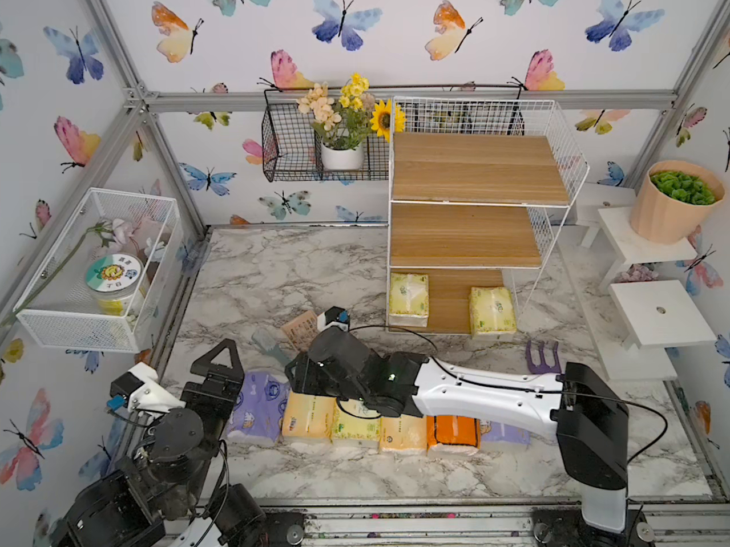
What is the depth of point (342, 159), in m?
0.94
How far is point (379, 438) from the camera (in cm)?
81.8
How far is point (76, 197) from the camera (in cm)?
73.4
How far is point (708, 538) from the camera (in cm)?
75.6
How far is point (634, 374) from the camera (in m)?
0.94
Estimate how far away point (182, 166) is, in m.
1.11
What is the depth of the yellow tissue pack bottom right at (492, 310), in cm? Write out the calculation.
Real span ≈ 10.6 cm
Endpoints: (469, 310), (516, 310)
Apparent span = 516 - 469 = 47 px
Focal length ≈ 430 px
Distance from the camera = focal length · real span / apparent span = 430 · 10.6 / 47 = 97.0 cm
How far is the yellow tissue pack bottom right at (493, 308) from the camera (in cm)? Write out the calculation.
Real span ≈ 11.0 cm
Endpoints: (493, 286), (493, 331)
Apparent span = 331 - 286 = 45 px
Distance from the camera = focal length · real span / apparent span = 430 · 11.0 / 45 = 105.1 cm
